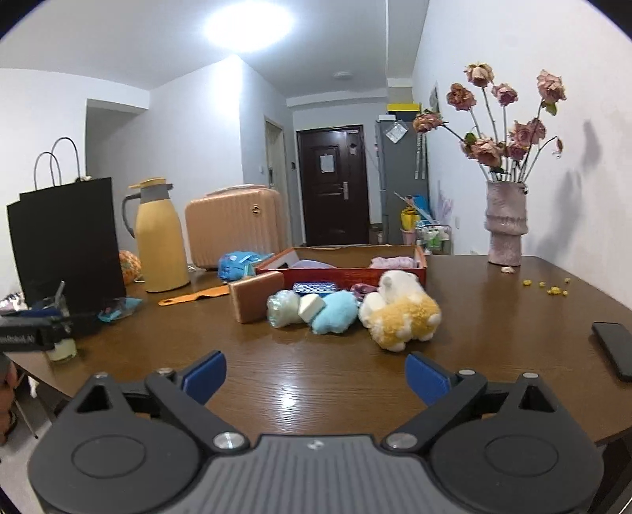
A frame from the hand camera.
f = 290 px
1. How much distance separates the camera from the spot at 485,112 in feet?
3.6
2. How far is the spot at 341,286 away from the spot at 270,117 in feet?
13.0
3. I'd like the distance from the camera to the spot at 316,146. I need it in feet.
15.4
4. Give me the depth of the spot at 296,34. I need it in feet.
7.2
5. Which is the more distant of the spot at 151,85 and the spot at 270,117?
spot at 270,117
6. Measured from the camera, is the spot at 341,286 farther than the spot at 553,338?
Yes
